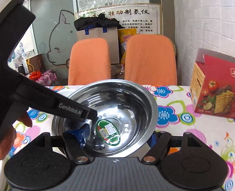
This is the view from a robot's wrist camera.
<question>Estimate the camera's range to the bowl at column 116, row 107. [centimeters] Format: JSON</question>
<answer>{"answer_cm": 17.1}</answer>
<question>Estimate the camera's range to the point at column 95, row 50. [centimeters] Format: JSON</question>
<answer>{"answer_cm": 77.6}</answer>
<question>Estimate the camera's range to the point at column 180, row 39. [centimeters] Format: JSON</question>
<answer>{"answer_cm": 86.7}</answer>
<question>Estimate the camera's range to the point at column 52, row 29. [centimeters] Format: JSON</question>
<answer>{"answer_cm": 119.2}</answer>
